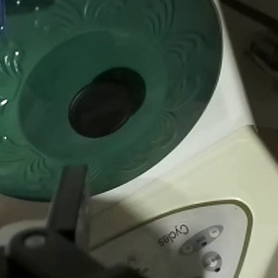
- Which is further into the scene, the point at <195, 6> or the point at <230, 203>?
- The point at <230, 203>.
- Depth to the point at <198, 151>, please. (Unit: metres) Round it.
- About 0.58 meters.
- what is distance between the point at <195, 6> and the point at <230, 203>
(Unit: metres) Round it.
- About 0.21 meters.
